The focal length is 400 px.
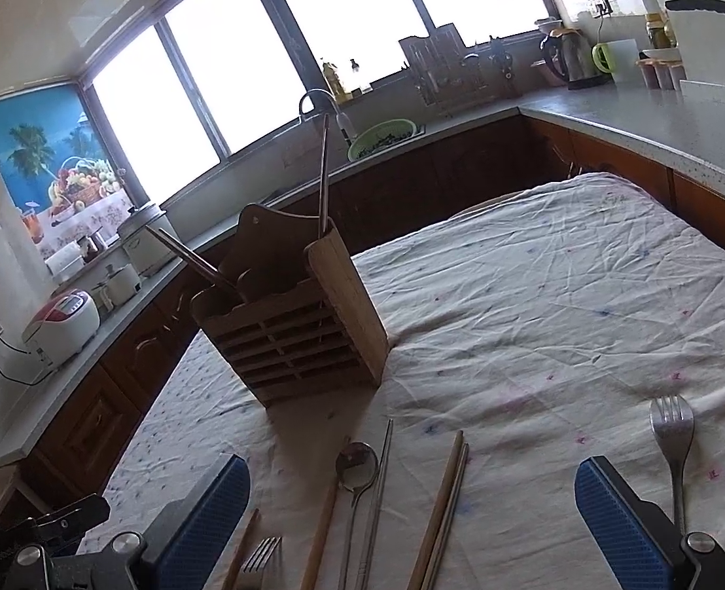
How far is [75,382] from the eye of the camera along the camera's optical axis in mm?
944

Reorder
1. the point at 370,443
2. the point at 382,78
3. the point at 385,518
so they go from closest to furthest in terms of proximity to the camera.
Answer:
the point at 385,518
the point at 370,443
the point at 382,78

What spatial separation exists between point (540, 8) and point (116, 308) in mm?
2426

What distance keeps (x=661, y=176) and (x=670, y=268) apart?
0.284 meters

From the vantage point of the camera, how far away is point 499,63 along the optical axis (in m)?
1.437

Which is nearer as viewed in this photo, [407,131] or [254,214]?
[254,214]

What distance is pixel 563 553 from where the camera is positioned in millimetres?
155

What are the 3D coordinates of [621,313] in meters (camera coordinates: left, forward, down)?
(-0.208, 0.278, 0.010)

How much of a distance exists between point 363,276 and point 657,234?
1.276 ft

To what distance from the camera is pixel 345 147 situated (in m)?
1.848

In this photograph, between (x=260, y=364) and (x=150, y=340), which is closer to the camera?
(x=260, y=364)

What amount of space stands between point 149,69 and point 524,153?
7.221ft

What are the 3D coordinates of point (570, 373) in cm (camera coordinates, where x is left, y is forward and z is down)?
(-14.8, 25.6, 5.4)

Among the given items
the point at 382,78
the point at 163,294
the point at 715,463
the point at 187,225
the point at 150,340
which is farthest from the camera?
the point at 187,225

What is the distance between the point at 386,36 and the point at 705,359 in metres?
2.099

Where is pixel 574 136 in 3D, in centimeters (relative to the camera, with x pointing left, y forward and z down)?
(-48.0, 79.9, -38.7)

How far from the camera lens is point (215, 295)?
38.9 cm

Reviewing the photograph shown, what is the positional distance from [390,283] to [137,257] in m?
1.619

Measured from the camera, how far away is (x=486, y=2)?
5.228 ft

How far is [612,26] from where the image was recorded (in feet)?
3.622

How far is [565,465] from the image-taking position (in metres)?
0.199

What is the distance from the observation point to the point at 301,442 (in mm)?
333

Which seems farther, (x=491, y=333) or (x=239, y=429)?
(x=239, y=429)
